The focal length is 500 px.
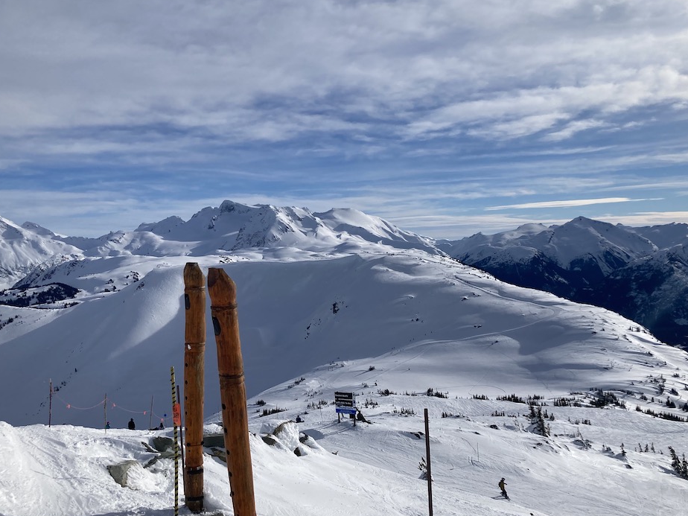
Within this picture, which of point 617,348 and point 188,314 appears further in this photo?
point 617,348

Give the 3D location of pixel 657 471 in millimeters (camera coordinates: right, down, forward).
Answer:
(11752, 8033, 17554)

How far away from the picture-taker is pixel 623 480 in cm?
1681

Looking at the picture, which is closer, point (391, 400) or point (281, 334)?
point (391, 400)

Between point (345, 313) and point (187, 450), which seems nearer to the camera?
point (187, 450)

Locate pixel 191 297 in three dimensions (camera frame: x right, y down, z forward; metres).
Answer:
(-2.60, 0.71, 8.73)

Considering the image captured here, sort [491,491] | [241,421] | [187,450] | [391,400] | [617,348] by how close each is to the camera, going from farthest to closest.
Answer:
1. [617,348]
2. [391,400]
3. [491,491]
4. [187,450]
5. [241,421]

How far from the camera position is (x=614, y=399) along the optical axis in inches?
1237

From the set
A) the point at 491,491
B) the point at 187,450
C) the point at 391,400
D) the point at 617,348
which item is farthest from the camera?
the point at 617,348

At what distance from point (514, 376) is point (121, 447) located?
1377 inches

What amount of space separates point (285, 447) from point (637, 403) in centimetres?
2633

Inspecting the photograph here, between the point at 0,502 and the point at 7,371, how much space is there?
280 ft

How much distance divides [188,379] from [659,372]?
43728mm

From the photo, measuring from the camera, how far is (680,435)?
22.9 metres

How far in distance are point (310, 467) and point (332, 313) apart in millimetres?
56289

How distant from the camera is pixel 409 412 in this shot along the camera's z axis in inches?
1043

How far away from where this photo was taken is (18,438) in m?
11.8

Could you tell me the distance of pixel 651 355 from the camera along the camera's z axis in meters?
45.1

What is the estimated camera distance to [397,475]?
1705cm

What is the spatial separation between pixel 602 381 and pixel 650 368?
7.91 metres

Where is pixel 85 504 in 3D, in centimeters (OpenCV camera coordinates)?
(-446, 430, 876)

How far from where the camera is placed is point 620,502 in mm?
15072

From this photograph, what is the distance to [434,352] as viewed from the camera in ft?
161
